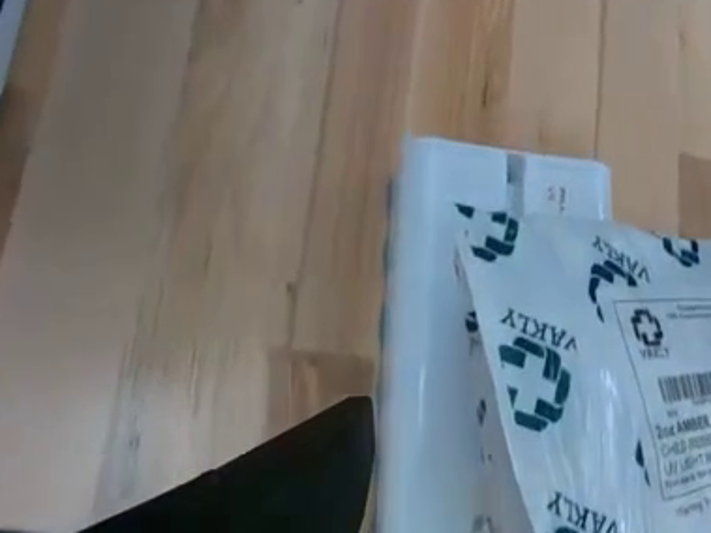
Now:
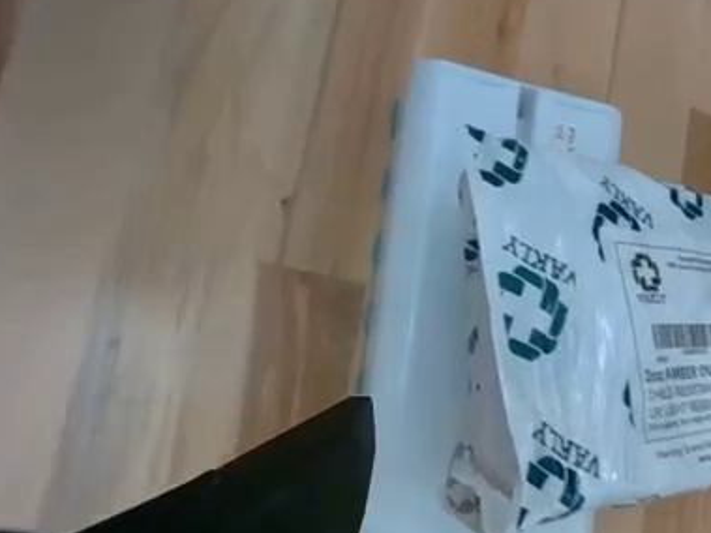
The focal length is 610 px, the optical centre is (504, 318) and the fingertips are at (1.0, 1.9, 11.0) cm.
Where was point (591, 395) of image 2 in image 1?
[602, 459]
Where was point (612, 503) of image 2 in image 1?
out of view
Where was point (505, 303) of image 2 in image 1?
[508, 376]
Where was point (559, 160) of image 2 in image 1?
[550, 226]
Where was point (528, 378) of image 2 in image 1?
[537, 449]
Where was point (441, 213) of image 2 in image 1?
[441, 286]
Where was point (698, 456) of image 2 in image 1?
out of view
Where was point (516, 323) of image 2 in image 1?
[521, 395]
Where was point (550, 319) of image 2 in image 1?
[554, 387]
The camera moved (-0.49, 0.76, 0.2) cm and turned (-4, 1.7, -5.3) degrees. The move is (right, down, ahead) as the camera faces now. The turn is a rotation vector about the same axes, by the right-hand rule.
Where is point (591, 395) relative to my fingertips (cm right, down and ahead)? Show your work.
Same point in image 1: (602, 459)
Lens distortion: small
Without the rotation = (602, 459) rotated by (4, -1.7, 5.3) degrees = (571, 422)
Parallax in y = 422 − 395 = 27 px
Pixels from centre = 422 − 318 = 104 px
Depth = (focal length × move down − pixels from centre × move ahead) / parallax = (610 × 0.76 − 104 × 0.2) / 27 = (463.6 − 20.8) / 27 = 442.8 / 27 = 16.4 cm
Right of the camera = (x − centre x) × depth / focal length = (591 − 504) × 16.4 / 610 = 2.3 cm
Down from the camera = (y − centre y) × depth / focal length = (395 − 318) × 16.4 / 610 = 2.1 cm
From the fingertips = (right, down, depth) − fingertips = (2.3, 2.1, 16.4) − (1.0, 1.9, 11.0) = (1.3, 0.2, 5.4) cm
If I closed now, would that point be between the fingertips? no
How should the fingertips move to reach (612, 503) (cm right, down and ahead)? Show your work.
Same point in image 1: out of view, so can't triangulate
Estimated depth ≈ 16.8 cm
Right of the camera = (x − centre x) × depth / focal length = (612 − 504) × 16.8 / 610 = 3.0 cm
Down from the camera = (y − centre y) × depth / focal length = (503 − 318) × 16.8 / 610 = 5.1 cm
From the fingertips = (right, down, depth) − fingertips = (3.0, 5.1, 16.8) − (1.0, 1.9, 11.0) = (2.0, 3.2, 5.8) cm
If I closed now, would that point be between the fingertips? no
